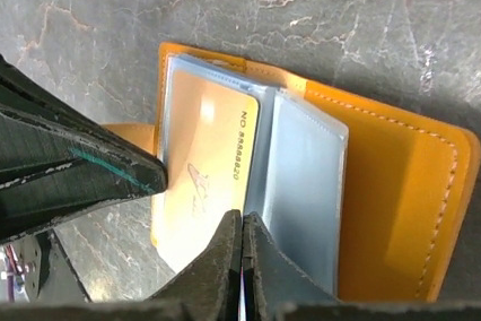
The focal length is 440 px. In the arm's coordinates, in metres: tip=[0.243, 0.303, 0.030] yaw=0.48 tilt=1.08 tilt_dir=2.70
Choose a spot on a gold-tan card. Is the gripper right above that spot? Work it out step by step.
Gold-tan card: at (210, 119)
Where the gripper would land: (282, 212)
Offset right in the picture ≈ -0.024 m
Offset up in the picture ≈ 0.034 m
Picture right, in the arm's axes = (cos(yaw), sin(yaw)) = (cos(0.48), sin(0.48)) = (0.887, 0.462)
Picture up, in the arm's axes = (-sin(yaw), cos(yaw)) = (-0.462, 0.887)
Move = offset right × picture right + offset up × picture up = -0.024 × (0.887, 0.462) + 0.034 × (-0.462, 0.887) = (-0.037, 0.019) m
Target = tip + move = (0.243, 0.303) + (-0.037, 0.019) = (0.206, 0.322) m
Length of the move = √((-0.037)² + 0.019²) = 0.042 m
Lined up (within 0.02 m)? 0.042 ≥ 0.02, so no
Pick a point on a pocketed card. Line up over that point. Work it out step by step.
Pocketed card: at (308, 145)
Where the gripper would land: (282, 212)
Offset right in the picture ≈ 0.030 m
Offset up in the picture ≈ 0.026 m
Picture right, in the arm's axes = (cos(yaw), sin(yaw)) = (cos(0.48), sin(0.48)) = (0.887, 0.462)
Picture up, in the arm's axes = (-sin(yaw), cos(yaw)) = (-0.462, 0.887)
Move = offset right × picture right + offset up × picture up = 0.030 × (0.887, 0.462) + 0.026 × (-0.462, 0.887) = (0.015, 0.037) m
Target = tip + move = (0.243, 0.303) + (0.015, 0.037) = (0.258, 0.340) m
Length of the move = √(0.015² + 0.037²) = 0.040 m
Lined up already (within 0.02 m)? 0.040 ≥ 0.02, so no
